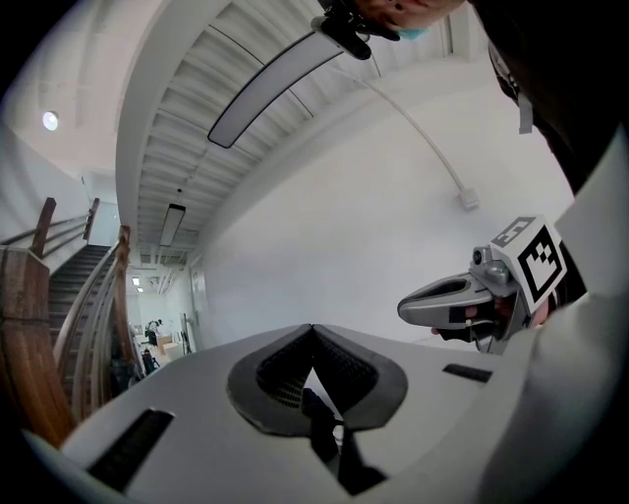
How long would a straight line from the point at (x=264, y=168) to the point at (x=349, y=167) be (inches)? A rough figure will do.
37 inches.

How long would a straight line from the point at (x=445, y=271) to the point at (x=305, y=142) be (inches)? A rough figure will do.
53 inches.

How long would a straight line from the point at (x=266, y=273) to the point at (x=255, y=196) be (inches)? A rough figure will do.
32 inches.

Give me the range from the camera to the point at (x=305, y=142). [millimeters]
1107 millimeters.

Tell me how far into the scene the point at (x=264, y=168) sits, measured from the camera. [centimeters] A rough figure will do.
139 centimeters.

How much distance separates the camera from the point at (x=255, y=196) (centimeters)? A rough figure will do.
144 centimeters.

